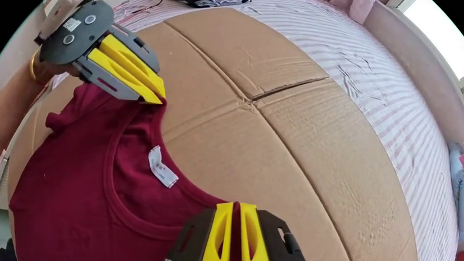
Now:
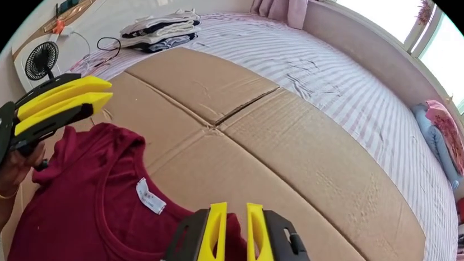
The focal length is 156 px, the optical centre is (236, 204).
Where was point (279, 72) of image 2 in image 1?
[331, 60]
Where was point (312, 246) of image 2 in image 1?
[315, 253]
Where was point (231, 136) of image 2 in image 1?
[266, 117]
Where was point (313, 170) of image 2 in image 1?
[340, 178]
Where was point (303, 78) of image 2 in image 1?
[354, 75]
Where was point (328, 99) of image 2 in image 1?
[373, 105]
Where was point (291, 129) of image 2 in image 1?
[330, 126]
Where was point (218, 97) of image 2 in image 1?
[262, 70]
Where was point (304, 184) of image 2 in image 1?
[327, 190]
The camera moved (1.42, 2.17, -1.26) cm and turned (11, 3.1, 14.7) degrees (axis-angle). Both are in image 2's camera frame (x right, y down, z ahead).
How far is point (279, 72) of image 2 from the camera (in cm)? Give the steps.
In image 1: (331, 60)
Lens distortion: too large to triangulate
Depth ~ 45.1 cm
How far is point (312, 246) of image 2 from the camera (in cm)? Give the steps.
In image 1: (315, 253)
Lens distortion: too large to triangulate
Depth ~ 23.6 cm
